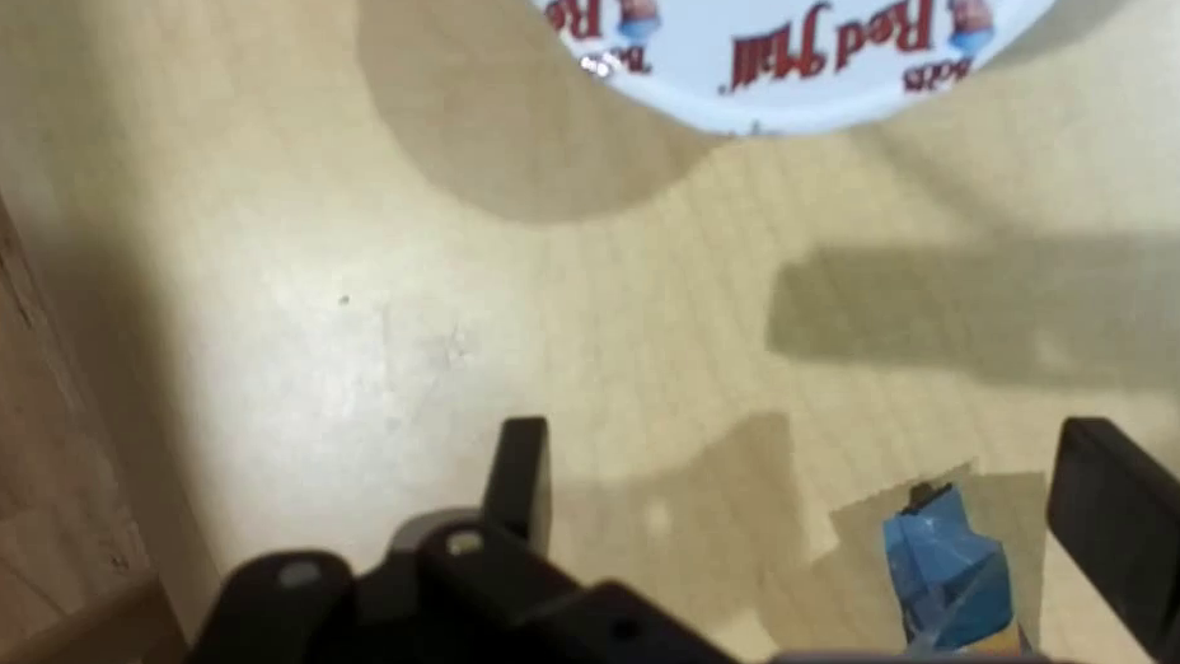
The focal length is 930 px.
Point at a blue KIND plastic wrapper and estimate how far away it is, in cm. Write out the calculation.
Position in the image: (946, 562)
Endpoints: (896, 588), (1008, 563)
Size in pixels = √((1008 - 896)² + (588 - 563)²) = 115 px
Real size ≈ 2.6 cm
Distance from the camera = focal length · real size / size in pixels = 930 · 2.6 / 115 = 21.0 cm
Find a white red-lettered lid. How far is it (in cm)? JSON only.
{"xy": [771, 15], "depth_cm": 14.6}
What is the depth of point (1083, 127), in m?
0.220
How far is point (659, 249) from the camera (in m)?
0.236
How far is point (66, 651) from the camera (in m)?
0.481
